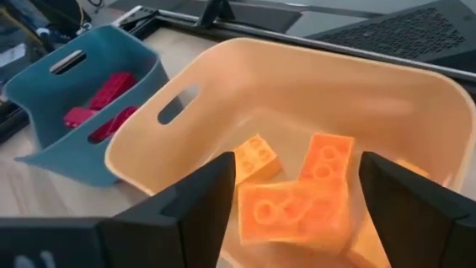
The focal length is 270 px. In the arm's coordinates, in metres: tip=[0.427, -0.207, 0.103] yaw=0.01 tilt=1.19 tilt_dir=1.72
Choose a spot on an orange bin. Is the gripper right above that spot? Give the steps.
Orange bin: pixel (254, 75)
Where the gripper would land: (330, 235)
Error right in the image ≈ -0.045 m
Error up in the image ≈ 0.138 m
Image right, in the arm's axes = (cos(yaw), sin(yaw)) = (cos(0.01), sin(0.01)) = (1.000, 0.010)
Image up, in the arm's axes = (-sin(yaw), cos(yaw)) = (-0.010, 1.000)
Move = error right * image right + error up * image up = -0.045 * (1.000, 0.010) + 0.138 * (-0.010, 1.000) = (-0.046, 0.138) m
Target = tip + move = (0.427, -0.207) + (-0.046, 0.138) = (0.381, -0.069) m
Distance to move = sqrt((-0.046)^2 + 0.138^2) = 0.145 m
Lined up (within 0.02 m)? 0.145 >= 0.02, so no
